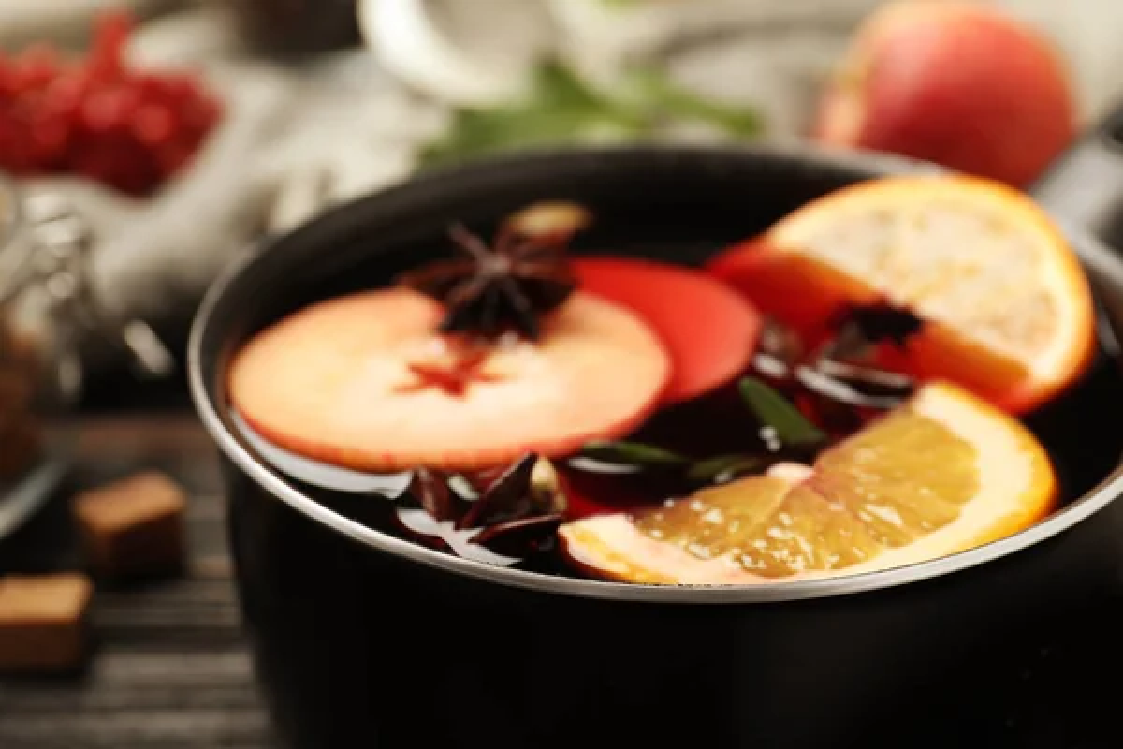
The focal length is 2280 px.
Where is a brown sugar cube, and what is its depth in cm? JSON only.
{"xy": [133, 527], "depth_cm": 41.1}
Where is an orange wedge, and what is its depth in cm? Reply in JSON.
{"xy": [841, 502], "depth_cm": 31.9}
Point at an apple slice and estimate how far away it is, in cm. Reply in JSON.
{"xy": [442, 382], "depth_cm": 35.1}
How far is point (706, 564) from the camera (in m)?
0.309
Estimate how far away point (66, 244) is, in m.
0.464
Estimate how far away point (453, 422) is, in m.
0.340
